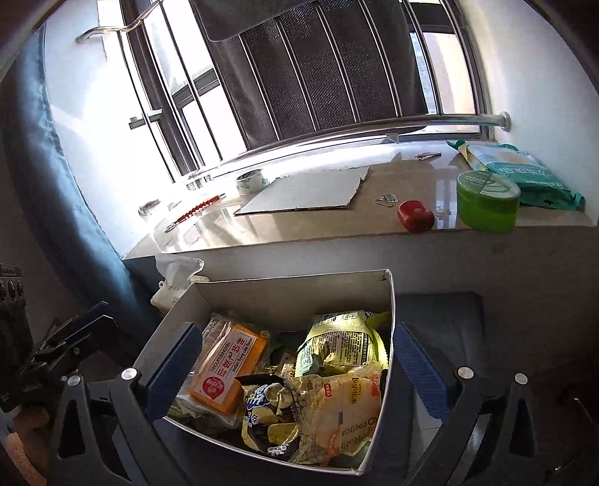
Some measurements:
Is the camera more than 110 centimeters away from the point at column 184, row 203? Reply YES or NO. NO
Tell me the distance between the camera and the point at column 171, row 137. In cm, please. Around 80.8 centimeters.
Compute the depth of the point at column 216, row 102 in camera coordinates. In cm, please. 63.6 centimeters, roughly.
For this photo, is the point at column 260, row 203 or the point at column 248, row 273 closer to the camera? The point at column 248, row 273, it seems.
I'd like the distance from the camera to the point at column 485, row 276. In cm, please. Somewhere near 26.5 centimeters.
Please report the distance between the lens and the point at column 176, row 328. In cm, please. I'd say 29.8 centimeters.
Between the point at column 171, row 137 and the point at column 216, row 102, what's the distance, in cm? Straight line: 32.0 centimeters.
